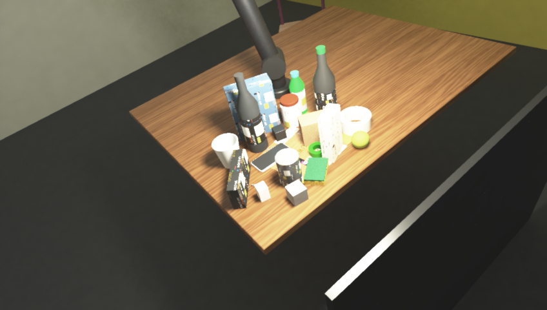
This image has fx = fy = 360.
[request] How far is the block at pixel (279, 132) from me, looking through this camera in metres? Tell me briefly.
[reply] Its depth is about 1.3 m.
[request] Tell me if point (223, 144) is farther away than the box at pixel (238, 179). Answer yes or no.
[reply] Yes
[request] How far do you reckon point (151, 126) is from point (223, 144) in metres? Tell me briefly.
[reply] roughly 0.5 m
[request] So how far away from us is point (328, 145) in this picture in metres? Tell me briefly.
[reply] Roughly 1.1 m.
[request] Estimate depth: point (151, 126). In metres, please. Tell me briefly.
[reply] Estimated at 1.6 m.
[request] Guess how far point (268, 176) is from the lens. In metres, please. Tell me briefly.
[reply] 1.2 m from the camera.
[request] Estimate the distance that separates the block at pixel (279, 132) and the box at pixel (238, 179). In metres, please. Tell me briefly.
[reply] 0.3 m or so.
